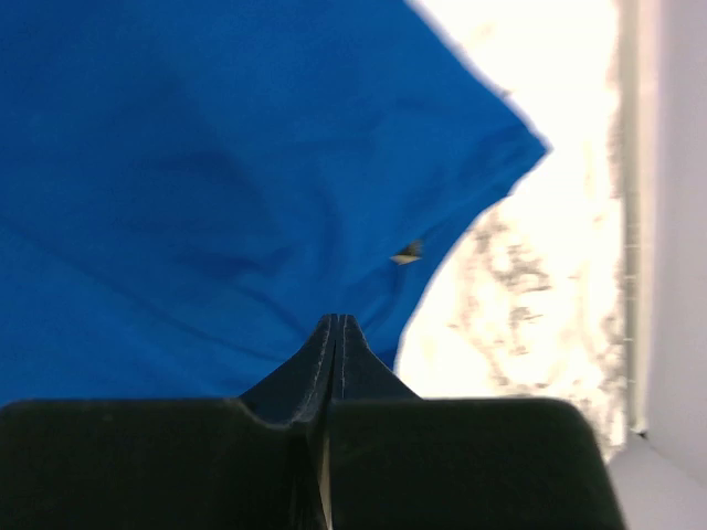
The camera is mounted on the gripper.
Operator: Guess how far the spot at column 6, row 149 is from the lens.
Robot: 142 mm
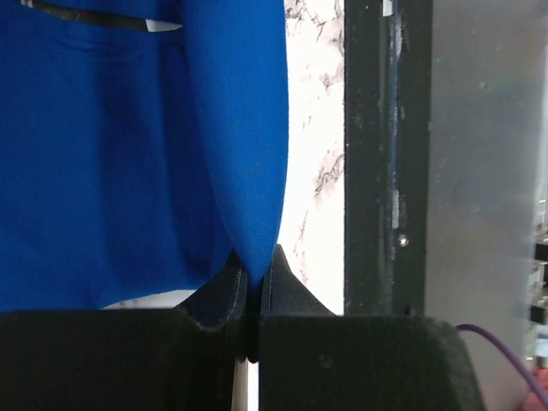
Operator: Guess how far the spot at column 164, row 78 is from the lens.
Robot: 161 mm
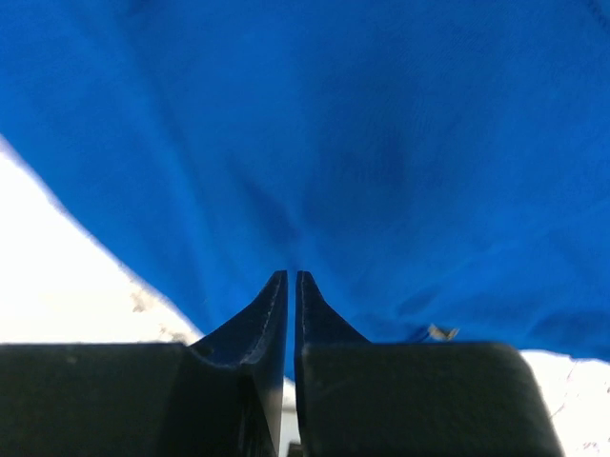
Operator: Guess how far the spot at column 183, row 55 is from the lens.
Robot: 128 mm
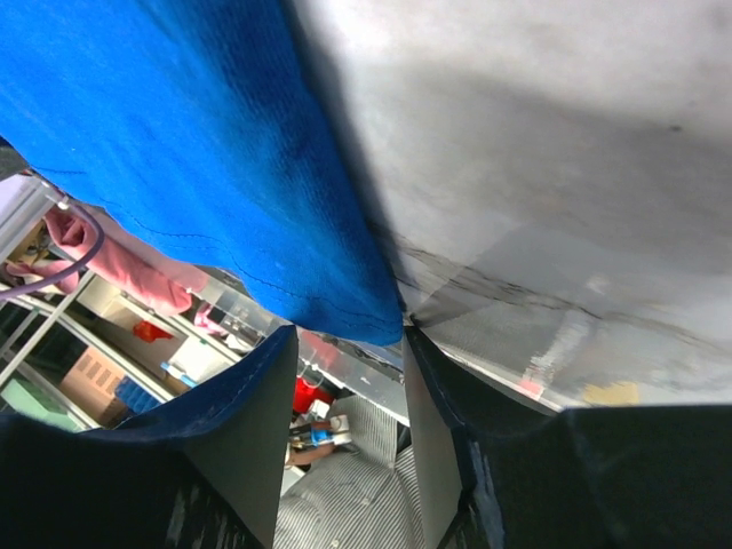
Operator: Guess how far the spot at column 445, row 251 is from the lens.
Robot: 81 mm
